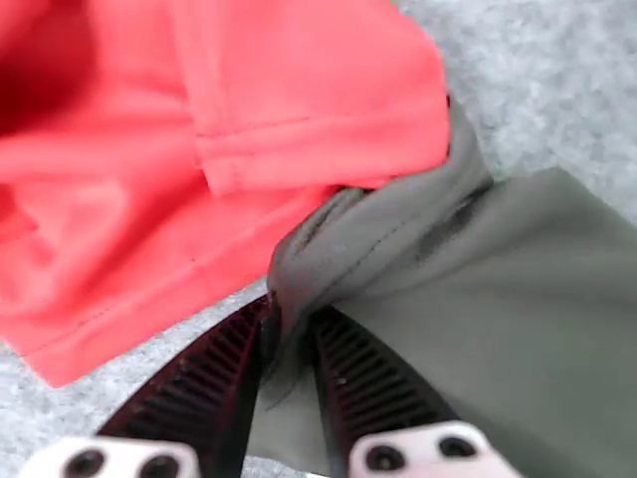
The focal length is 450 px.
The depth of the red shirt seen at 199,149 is 107 millimeters.
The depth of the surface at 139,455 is 71 millimeters.
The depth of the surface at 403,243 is 123 millimeters.
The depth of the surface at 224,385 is 93 millimeters.
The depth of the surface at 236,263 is 140 millimeters.
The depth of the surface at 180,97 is 117 millimeters.
